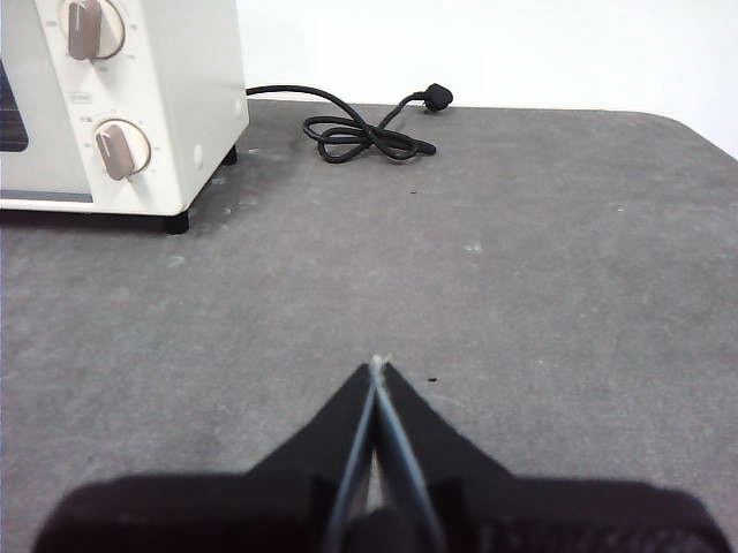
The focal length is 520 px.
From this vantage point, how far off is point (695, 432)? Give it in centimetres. Around 26.8 centimetres.
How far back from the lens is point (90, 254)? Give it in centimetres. 38.1 centimetres from the camera.
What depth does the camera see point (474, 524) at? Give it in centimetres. Approximately 5.2 centimetres.
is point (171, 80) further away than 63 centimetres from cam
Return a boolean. false
